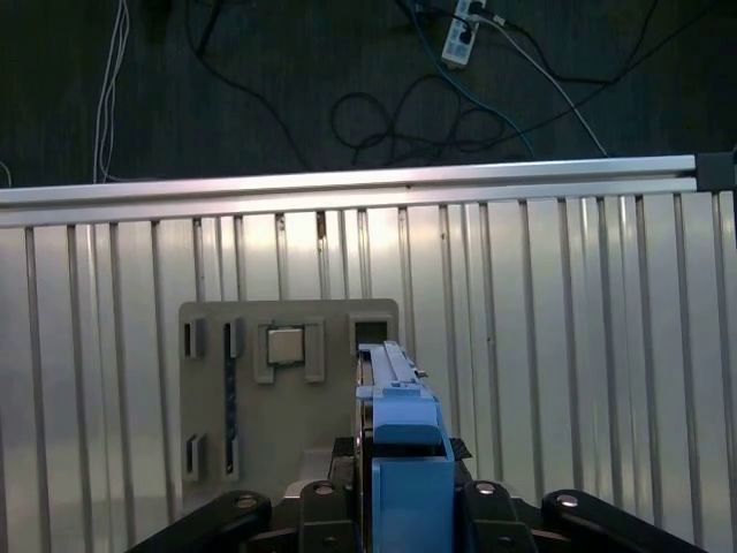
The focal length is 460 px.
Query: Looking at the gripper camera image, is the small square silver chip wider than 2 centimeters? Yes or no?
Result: yes
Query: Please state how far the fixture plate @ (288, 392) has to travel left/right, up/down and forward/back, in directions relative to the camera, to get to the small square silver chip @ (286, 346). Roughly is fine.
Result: left by 0 centimeters, up by 4 centimeters, back by 1 centimeter
